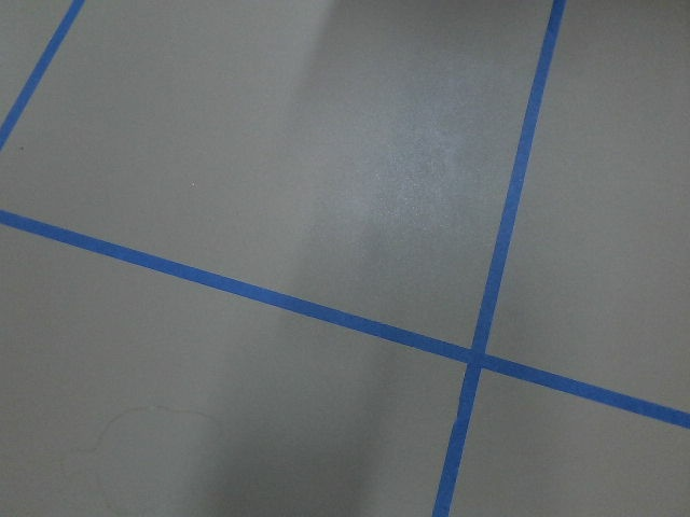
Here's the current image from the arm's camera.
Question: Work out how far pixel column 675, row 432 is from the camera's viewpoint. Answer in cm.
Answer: 33.5

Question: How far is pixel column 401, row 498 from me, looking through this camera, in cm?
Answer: 32.5

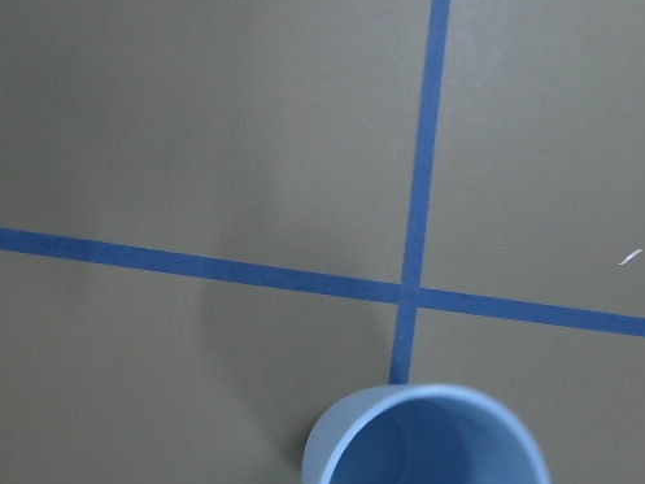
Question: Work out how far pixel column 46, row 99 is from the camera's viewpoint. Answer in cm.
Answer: 27.8

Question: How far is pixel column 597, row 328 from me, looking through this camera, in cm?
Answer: 31.0

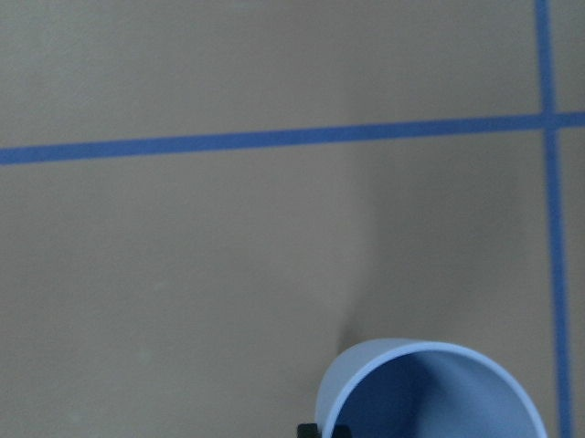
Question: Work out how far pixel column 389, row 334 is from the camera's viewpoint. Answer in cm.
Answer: 27.7

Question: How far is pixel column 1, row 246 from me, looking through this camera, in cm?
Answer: 26.4

